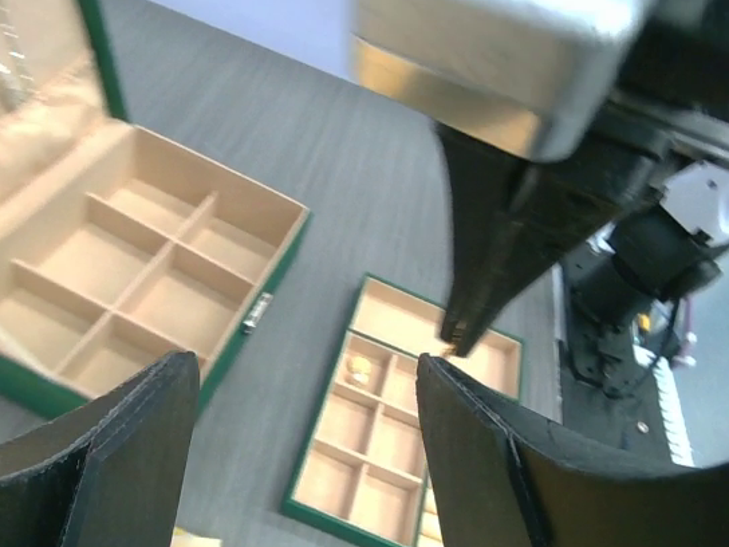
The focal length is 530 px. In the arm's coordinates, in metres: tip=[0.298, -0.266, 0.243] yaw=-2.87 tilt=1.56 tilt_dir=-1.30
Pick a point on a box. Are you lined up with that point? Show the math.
Box: pixel (359, 485)
Where the gripper would land, going straight down: (305, 366)
Gap right in the image ≈ 0.084 m
Gap up in the image ≈ 0.047 m (measured in the arm's xy plane; from this camera angle, the point appears below the landing spot)
Image right, in the arm's axes = (cos(yaw), sin(yaw)) = (cos(-2.87), sin(-2.87)) = (-0.963, -0.268)
Image up, in the arm's axes = (-sin(yaw), cos(yaw)) = (0.268, -0.963)
Move = gap right * image right + gap up * image up = 0.084 * (-0.963, -0.268) + 0.047 * (0.268, -0.963) = (-0.068, -0.068) m
Target = tip + move = (0.298, -0.266) + (-0.068, -0.068) = (0.230, -0.334) m
Length of the move = sqrt((-0.068)^2 + (-0.068)^2) = 0.096 m
Lined up (within 0.02 m)? 0.096 >= 0.02, so no
